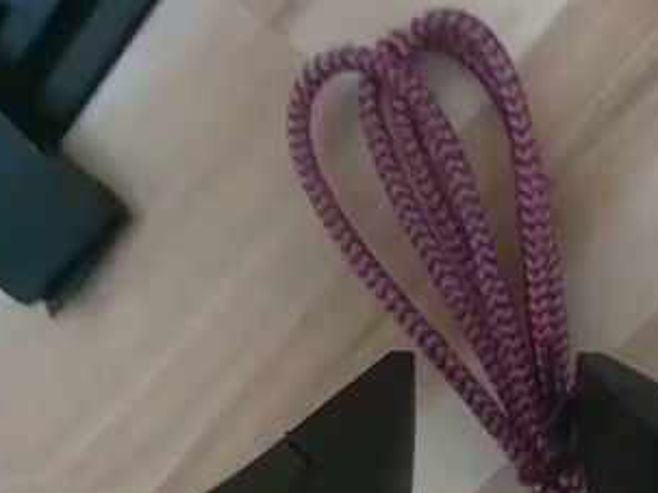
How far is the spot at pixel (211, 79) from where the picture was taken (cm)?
12.3 centimetres
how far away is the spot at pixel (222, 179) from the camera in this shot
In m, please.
0.124 metres
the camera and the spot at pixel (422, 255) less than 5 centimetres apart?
no
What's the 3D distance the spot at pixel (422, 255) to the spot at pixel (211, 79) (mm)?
47 millimetres
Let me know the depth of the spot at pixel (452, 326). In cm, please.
11.5 centimetres
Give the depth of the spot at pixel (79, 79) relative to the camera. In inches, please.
5.1 inches
